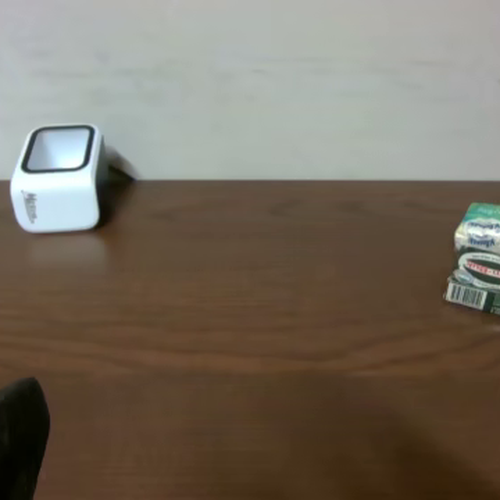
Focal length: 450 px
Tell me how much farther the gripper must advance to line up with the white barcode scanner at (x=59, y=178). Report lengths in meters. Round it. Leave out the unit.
0.38
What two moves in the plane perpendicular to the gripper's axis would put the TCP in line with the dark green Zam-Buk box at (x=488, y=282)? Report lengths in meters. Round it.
right 0.18; down 0.11
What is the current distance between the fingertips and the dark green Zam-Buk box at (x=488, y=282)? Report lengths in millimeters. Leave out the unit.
339
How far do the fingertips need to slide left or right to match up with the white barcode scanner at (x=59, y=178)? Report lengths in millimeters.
left 217
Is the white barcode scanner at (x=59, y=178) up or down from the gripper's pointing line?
down
